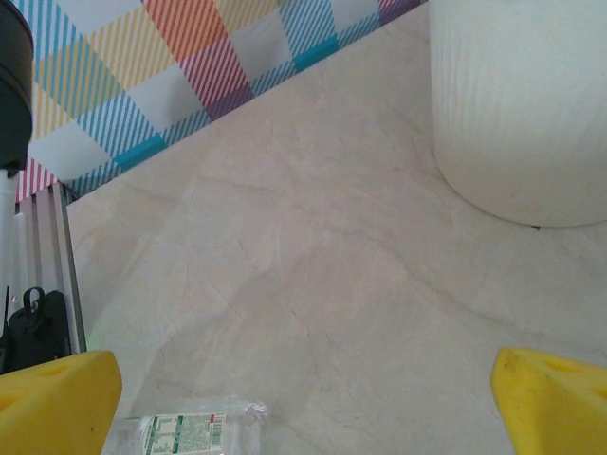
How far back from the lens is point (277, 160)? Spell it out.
Fifty centimetres.
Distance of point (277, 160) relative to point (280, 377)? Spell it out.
Twenty-eight centimetres.
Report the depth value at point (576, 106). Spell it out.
Twenty-three centimetres.
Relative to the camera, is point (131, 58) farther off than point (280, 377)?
Yes.
